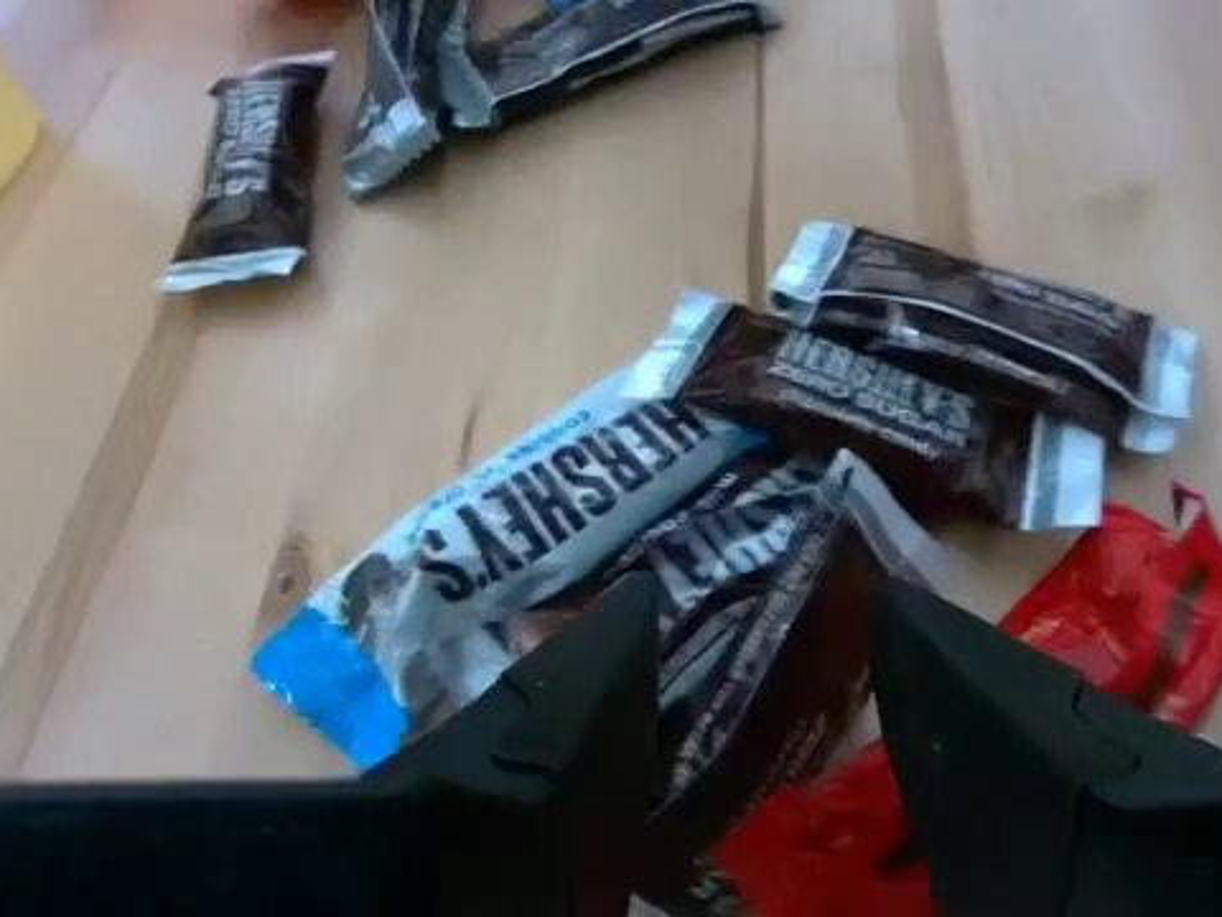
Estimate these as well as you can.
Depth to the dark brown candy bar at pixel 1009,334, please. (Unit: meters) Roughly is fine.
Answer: 0.15 meters.
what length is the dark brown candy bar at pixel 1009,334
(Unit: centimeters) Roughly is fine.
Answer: 8 centimeters.
